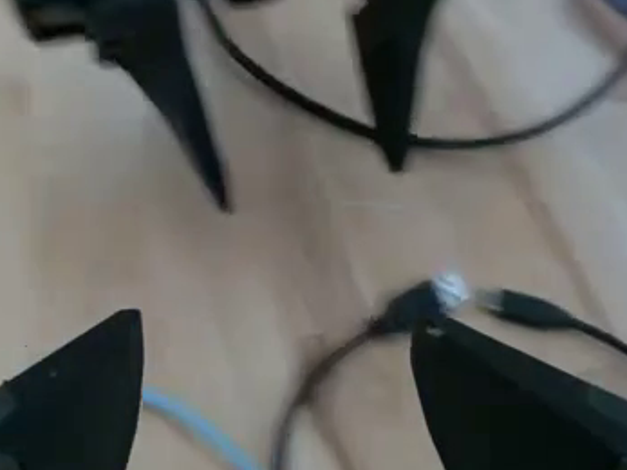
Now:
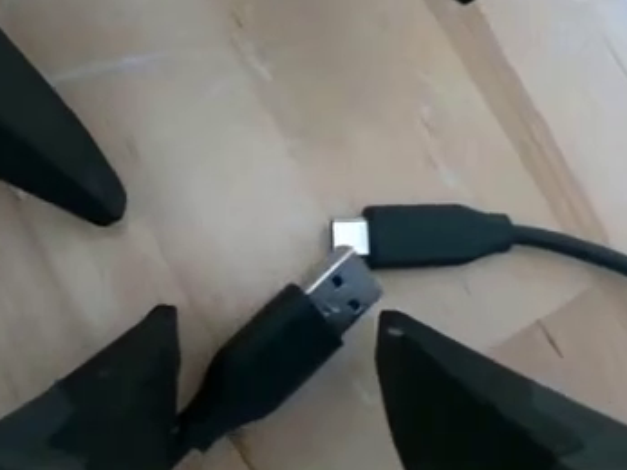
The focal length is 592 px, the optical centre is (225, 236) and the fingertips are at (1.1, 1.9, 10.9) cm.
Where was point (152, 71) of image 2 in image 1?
[388, 210]
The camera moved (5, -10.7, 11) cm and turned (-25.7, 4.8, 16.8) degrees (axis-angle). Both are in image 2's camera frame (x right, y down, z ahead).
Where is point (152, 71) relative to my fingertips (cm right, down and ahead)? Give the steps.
Match in image 1: (388, 210)
Lens distortion: small
Corrected for the turn = (388, 210) rotated by (25.7, -4.8, -16.8) degrees = (297, -122)
Disparity in y = -122 - 71 = -193 px
Pixels from centre = -122 - 236 = -358 px
Depth = (focal length · move down - pixels from centre · move ahead) / disparity = (592 · (-10.7) - (-358) · 11) / (-193) = (-6334.4 - (-3938)) / (-193) = -2396.4 / (-193) = 12.4 cm
Right of the camera = (x - centre x) · depth / focal length = (152 - 225) · 12.4 / 592 = -1.5 cm
Down from the camera = (y - centre y) · depth / focal length = (71 - 236) · 12.4 / 592 = -3.5 cm
Offset = (right, down, depth) - fingertips = (-1.5, -3.5, 12.4) - (1.1, 1.9, 10.9) = (-2.6, -5.4, 1.5) cm
Would the fingertips close on that exact spot? no
